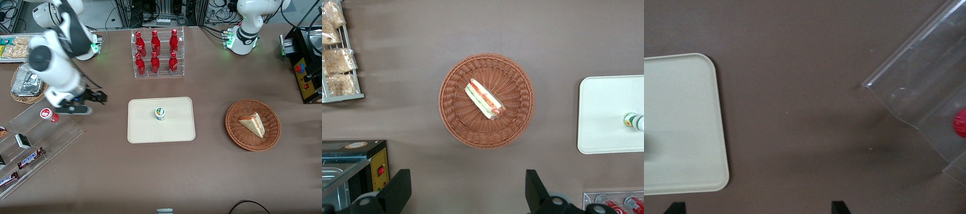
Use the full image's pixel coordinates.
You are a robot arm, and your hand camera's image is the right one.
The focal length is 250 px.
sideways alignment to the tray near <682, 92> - 16.7 cm left
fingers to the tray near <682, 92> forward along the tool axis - 31.7 cm
